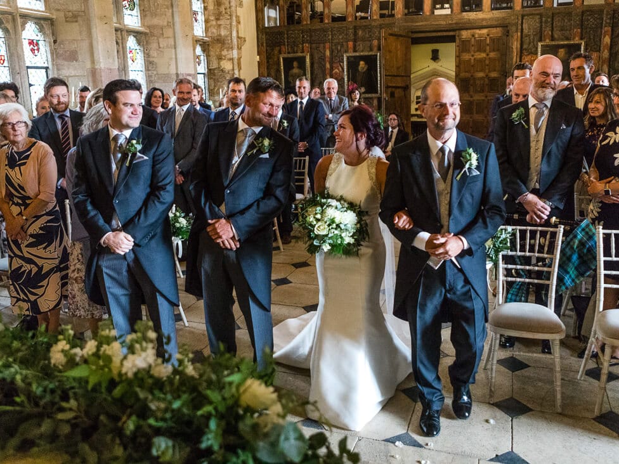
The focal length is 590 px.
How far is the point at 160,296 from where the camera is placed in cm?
359

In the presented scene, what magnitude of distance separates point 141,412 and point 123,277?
2.18m

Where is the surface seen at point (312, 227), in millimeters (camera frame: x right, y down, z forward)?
(20, -27, 3313)

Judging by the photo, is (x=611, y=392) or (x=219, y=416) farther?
(x=611, y=392)

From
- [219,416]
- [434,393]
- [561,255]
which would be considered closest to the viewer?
[219,416]

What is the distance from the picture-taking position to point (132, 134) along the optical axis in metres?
3.48

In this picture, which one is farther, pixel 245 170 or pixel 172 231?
pixel 172 231

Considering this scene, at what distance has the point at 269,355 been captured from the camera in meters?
1.50

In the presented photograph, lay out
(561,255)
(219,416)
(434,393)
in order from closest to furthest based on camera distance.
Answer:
(219,416)
(434,393)
(561,255)

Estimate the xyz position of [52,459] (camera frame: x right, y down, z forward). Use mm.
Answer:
(-684, 608, 1582)

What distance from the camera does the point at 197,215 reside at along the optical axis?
11.9 feet

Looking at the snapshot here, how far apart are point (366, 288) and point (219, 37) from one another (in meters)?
12.5

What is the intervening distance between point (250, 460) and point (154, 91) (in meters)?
6.89

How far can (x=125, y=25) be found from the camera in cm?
1174

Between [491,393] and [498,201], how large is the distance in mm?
1200

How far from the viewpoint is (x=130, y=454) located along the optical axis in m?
1.43

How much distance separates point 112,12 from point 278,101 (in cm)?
800

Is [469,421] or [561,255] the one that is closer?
[469,421]

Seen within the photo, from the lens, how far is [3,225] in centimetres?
604

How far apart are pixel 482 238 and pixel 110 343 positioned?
6.82 feet

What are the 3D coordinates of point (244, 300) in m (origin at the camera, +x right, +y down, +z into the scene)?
(-0.40, 0.42, 3.60)

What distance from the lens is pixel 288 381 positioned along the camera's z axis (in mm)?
3877

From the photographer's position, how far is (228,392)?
4.79ft
